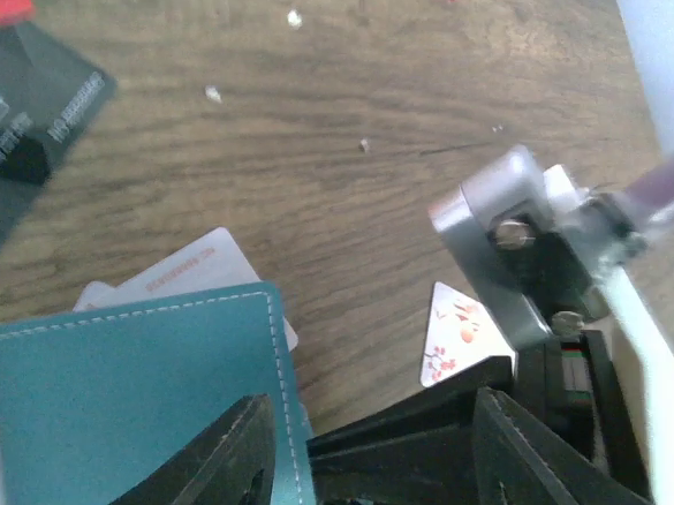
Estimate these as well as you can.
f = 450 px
**Passing an item from the spot of the white card located at [463, 337] to the spot of the black VIP card located at [53, 92], which image direction does it move: right or left?
a) left
b) right**
a

**Which has fewer pixel columns between it and the image's left edge: the white card located at [463, 337] or the black VIP card located at [53, 92]?
a) the black VIP card
b) the white card**
a

**With y measured downward from the top of the image, whose center has the lower y number, the black VIP card located at [53, 92] or the white card located at [463, 337]?
a) the white card
b) the black VIP card**
b

**Which of the white card located at [463, 337] or the black VIP card located at [53, 92] survives longer if the picture is cropped upward from its bottom?
a) the white card
b) the black VIP card**
b

